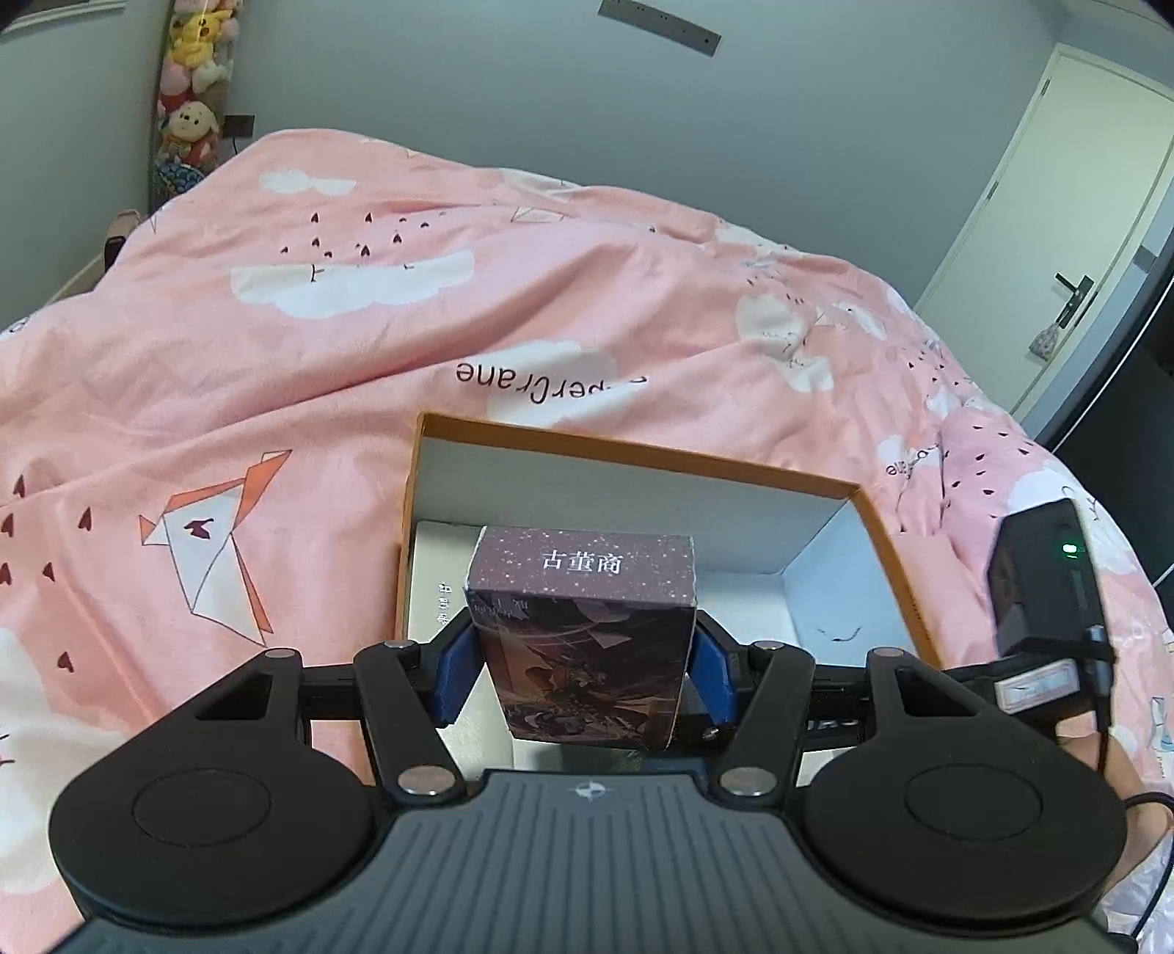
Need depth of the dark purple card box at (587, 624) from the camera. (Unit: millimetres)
120 mm or so.
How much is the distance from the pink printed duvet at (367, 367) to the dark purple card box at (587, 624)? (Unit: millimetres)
approx 325 mm
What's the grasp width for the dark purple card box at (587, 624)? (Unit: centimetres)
5.0 cm, roughly.
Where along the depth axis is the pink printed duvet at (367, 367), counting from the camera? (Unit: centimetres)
That's 37.4 cm.
